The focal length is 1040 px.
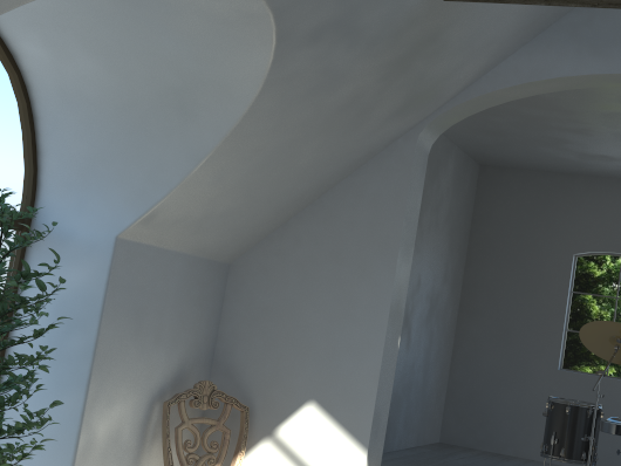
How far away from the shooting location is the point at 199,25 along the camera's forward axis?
14.2 ft

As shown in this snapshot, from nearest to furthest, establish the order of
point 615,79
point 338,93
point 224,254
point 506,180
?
1. point 338,93
2. point 615,79
3. point 224,254
4. point 506,180

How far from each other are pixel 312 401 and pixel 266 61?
220 centimetres

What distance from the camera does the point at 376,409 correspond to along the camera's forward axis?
572 centimetres

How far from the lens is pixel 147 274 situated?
5.36 m

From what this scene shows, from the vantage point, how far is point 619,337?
306 inches

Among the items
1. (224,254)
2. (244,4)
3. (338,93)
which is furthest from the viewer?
(224,254)

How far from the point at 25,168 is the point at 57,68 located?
570mm

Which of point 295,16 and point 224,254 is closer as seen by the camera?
point 295,16

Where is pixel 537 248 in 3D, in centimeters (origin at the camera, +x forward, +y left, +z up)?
(1062, -235, -17)

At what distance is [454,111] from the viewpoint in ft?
19.1

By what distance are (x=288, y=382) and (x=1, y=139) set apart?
6.67 ft

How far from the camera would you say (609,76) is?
5.47 meters

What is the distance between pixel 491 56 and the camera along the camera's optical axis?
18.1ft

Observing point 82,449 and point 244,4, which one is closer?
point 244,4

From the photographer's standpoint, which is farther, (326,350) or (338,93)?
(326,350)

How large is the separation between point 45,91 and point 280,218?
4.97 feet

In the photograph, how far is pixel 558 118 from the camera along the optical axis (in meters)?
8.19

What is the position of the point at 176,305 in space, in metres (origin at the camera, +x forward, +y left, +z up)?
(5.65, 0.71, -0.38)

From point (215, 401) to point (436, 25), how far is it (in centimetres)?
240

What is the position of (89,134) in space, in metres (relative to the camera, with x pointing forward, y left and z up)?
(5.08, 1.05, 0.48)

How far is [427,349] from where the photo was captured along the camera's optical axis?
998 cm

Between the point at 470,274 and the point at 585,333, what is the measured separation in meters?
3.02
